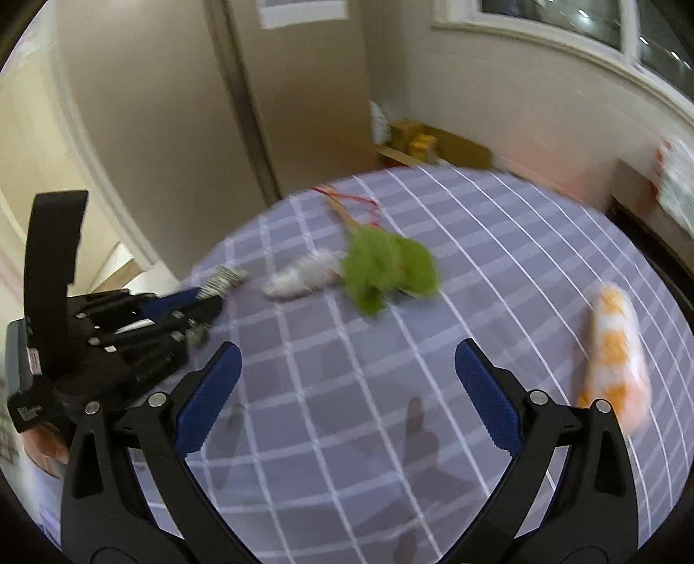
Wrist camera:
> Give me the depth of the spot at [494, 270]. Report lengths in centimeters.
~19.3 centimeters
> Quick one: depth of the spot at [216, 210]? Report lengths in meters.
~0.751 meters
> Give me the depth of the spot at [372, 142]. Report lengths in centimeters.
~99.4 centimeters
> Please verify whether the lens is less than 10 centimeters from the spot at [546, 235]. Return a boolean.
False
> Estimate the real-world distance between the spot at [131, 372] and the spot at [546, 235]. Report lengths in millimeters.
~330 millimeters
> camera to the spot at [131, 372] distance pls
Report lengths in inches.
~3.4 inches
